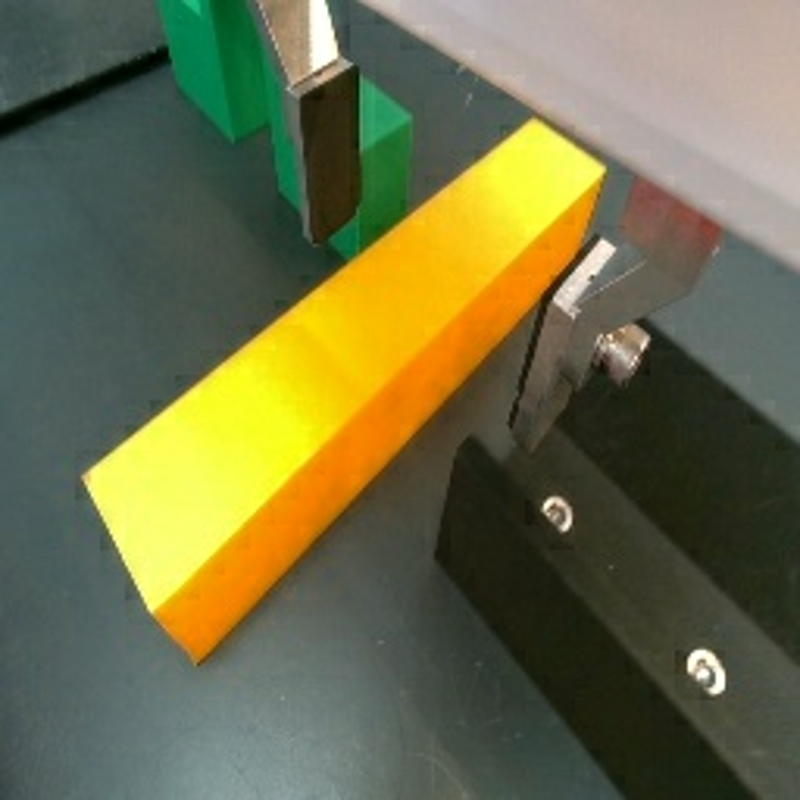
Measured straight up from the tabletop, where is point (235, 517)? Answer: About 0.037 meters.
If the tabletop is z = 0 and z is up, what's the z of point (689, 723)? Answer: About 0.048 meters.
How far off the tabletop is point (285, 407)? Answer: About 0.037 meters.
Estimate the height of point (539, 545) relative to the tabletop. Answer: About 0.049 meters.
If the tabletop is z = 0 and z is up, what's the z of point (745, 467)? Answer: About 0.028 meters.
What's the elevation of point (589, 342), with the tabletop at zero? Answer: About 0.070 meters.
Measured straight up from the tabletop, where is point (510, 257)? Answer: About 0.037 meters.
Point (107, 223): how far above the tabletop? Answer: About 0.000 meters.
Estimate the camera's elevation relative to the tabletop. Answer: About 0.151 meters.
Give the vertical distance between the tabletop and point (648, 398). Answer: About 0.026 meters.
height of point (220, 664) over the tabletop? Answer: About 0.000 meters.
